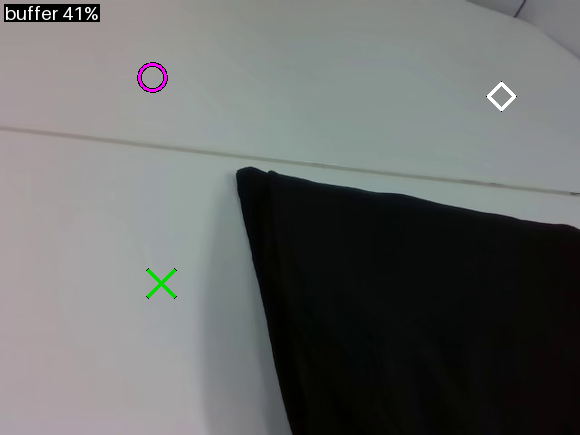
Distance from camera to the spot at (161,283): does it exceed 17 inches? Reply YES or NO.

NO

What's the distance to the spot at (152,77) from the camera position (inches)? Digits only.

15.7

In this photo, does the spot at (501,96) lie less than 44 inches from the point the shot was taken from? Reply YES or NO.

YES

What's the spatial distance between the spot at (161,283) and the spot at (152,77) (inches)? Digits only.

7.8

